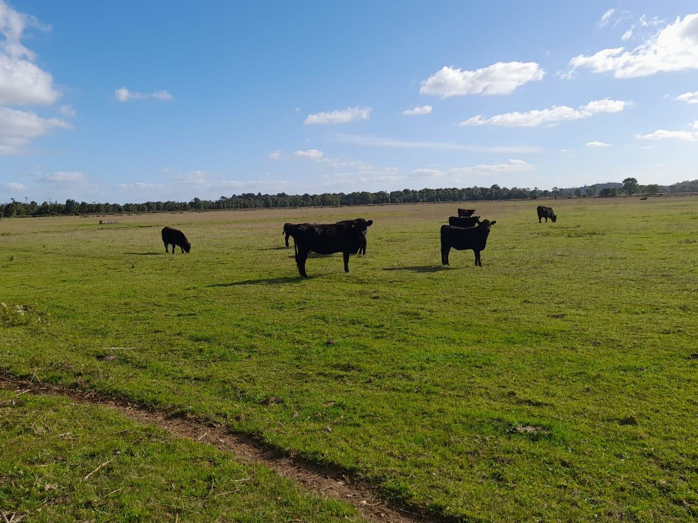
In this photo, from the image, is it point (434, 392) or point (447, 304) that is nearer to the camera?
point (434, 392)

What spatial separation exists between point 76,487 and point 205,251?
2634 centimetres

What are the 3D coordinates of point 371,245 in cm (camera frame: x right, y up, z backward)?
(147, 116, -3217)

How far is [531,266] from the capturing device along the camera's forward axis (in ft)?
68.2

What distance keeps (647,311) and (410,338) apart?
6.76 metres

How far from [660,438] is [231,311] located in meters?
10.7

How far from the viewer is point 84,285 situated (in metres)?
18.7

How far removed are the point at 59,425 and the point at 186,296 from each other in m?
9.67

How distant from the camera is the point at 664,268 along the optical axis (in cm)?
1910

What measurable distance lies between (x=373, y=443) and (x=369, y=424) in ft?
1.86

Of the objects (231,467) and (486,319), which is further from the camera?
(486,319)

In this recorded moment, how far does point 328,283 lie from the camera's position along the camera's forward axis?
1814 cm

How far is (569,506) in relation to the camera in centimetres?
517

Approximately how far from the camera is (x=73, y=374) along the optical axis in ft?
29.9

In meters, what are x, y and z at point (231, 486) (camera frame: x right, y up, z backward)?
(-1.39, -2.63, -5.54)

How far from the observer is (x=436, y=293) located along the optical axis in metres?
15.8

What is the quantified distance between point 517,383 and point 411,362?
2012 millimetres

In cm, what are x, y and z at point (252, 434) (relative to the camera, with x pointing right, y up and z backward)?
(-142, -250, -680)

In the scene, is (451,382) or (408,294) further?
(408,294)

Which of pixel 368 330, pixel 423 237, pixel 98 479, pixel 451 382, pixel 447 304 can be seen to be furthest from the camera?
pixel 423 237

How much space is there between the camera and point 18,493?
5235 millimetres

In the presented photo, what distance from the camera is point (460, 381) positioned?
8537 mm

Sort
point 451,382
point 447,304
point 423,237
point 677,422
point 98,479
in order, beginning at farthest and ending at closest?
point 423,237
point 447,304
point 451,382
point 677,422
point 98,479
